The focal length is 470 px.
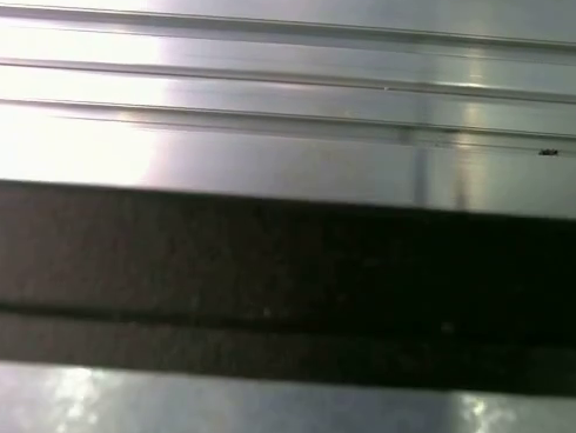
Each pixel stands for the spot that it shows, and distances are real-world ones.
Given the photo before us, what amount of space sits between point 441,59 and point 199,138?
0.11 m

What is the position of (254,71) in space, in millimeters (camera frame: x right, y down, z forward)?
(-15, -64, 206)

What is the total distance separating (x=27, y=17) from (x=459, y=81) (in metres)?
0.19

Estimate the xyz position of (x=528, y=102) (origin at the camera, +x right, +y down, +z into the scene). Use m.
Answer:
(0.105, -0.050, 0.202)

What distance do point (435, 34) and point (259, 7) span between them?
0.08 m

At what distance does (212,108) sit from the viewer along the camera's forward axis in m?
0.20

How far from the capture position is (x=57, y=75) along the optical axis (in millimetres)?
206

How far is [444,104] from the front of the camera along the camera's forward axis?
0.20 meters

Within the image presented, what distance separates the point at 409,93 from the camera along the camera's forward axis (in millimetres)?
202

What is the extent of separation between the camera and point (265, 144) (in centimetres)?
19.8

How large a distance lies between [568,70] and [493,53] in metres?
0.03

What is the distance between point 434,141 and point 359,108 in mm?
36

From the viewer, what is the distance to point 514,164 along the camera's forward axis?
0.657 ft

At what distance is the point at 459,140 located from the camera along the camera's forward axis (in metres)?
0.20

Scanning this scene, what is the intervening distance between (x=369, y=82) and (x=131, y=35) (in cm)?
10.7

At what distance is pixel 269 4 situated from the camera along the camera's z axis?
0.663ft

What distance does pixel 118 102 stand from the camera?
203mm

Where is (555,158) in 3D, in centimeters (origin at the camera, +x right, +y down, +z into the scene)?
(11.7, -2.5, 20.0)
